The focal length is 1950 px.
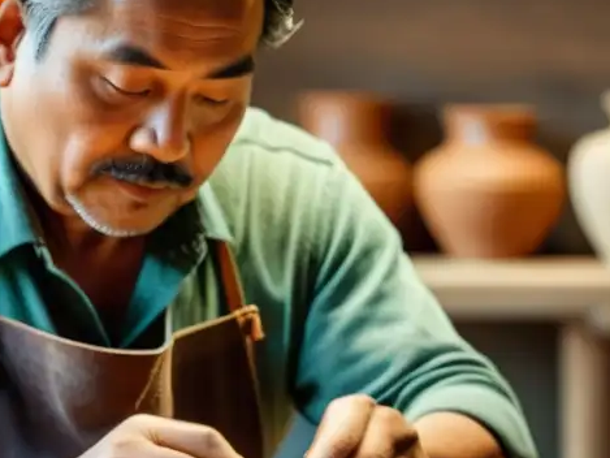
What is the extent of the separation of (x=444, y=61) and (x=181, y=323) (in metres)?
2.18

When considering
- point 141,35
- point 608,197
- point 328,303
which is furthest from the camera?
point 608,197

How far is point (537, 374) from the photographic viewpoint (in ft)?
15.2

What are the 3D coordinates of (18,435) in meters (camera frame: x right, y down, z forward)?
(-0.36, 0.26, 2.42)

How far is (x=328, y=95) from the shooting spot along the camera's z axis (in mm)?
4348

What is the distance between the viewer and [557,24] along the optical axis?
14.9ft

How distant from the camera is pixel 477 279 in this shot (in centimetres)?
406

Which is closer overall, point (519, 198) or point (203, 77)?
point (203, 77)

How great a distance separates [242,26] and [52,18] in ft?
0.73

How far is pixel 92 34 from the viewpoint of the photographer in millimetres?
2200

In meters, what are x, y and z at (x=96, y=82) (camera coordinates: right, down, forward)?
(-0.23, -0.16, 2.20)

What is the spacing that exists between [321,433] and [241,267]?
63cm

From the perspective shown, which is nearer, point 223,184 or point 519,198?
point 223,184

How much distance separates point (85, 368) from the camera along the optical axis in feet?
7.83

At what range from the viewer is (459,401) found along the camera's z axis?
240 cm

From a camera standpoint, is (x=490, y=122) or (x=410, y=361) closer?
(x=410, y=361)

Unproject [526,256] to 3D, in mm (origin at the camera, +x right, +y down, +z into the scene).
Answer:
(497, 63, 4400)

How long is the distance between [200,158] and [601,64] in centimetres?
248

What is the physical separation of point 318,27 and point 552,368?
980 mm

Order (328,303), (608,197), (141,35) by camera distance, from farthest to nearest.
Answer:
(608,197) → (328,303) → (141,35)

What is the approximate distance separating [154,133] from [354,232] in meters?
0.53

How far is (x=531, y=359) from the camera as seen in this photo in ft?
15.2

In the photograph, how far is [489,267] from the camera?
423cm
